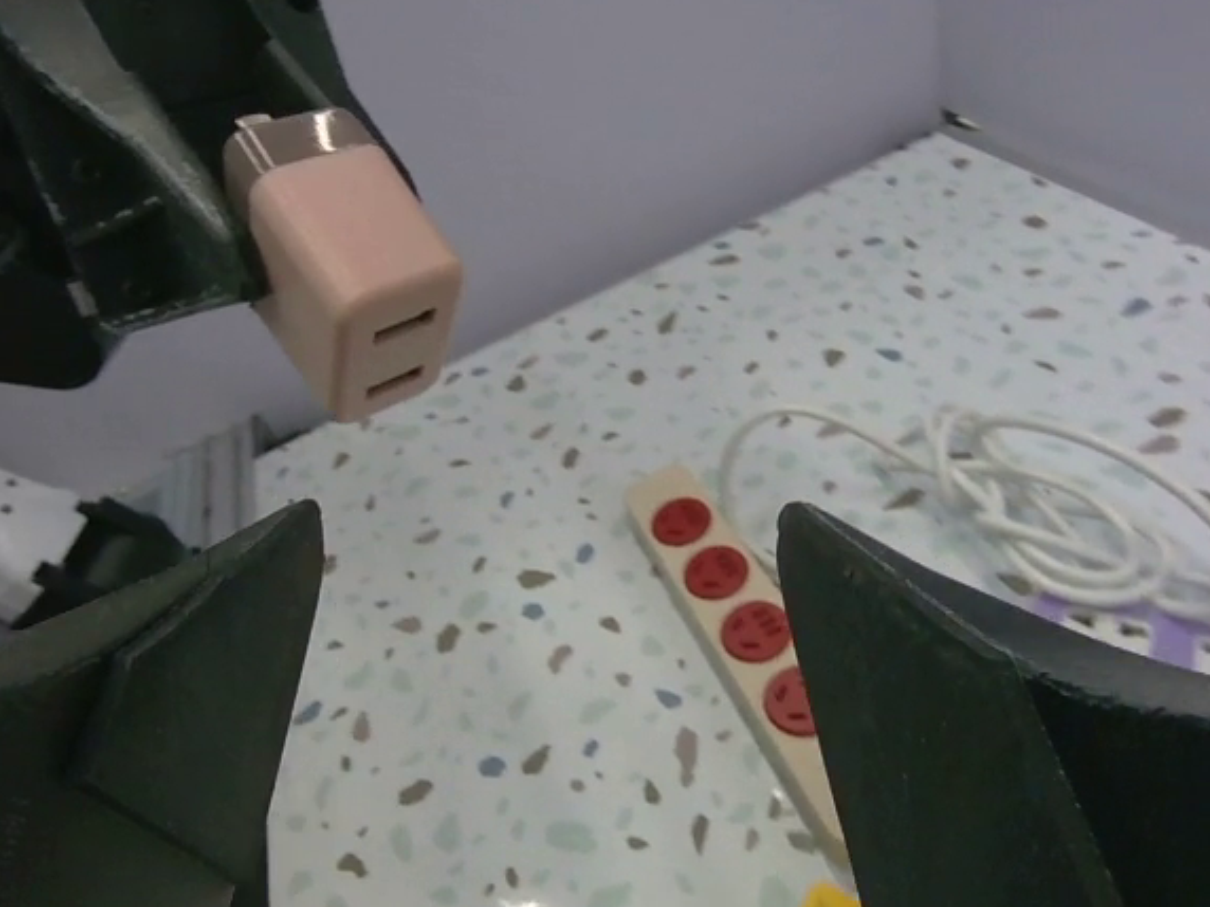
Which arrow key, left or right, moves a cursor on this image from the purple power strip toward the plug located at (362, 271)?

left

Which way in the image should the plug be dragged so it ends up nearer the purple power strip, left or right?

right

Moving your eyes upward from the bottom of the picture, which do you hit first: the plug or the purple power strip?

the purple power strip

